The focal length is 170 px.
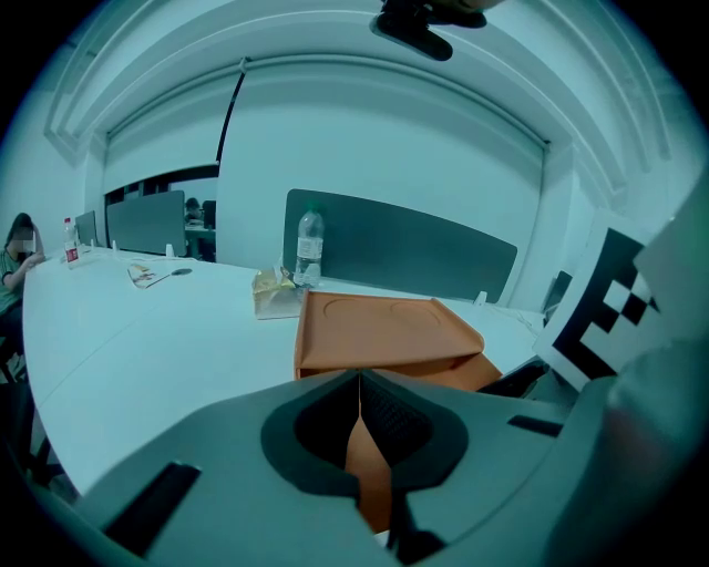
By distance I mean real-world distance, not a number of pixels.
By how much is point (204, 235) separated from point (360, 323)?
1.958 meters

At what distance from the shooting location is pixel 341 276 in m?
0.524

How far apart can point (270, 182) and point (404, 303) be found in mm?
776

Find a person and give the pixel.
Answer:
(16, 251)

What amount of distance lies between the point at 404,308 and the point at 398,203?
0.576 m

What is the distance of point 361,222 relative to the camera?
457 mm

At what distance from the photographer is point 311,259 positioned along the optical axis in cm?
41.7

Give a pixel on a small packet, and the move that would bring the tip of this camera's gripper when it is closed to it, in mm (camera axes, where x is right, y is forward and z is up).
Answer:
(274, 298), offset (-160, 183, 30)

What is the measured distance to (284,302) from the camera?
1.001 ft

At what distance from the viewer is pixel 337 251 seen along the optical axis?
1.610 feet

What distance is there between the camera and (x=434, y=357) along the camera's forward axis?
0.185 m

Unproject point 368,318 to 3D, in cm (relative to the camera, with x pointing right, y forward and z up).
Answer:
(1.8, 24.0, -4.7)

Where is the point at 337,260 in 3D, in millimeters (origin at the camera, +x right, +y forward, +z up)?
(-57, 502, 76)

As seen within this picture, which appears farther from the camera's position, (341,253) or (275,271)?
(341,253)

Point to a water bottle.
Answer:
(308, 245)

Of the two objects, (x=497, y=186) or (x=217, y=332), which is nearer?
(x=217, y=332)

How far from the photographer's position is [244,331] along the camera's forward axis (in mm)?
258

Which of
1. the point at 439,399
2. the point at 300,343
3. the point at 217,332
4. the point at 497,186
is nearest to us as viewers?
the point at 439,399

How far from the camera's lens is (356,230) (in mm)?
467

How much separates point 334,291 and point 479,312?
0.497 m
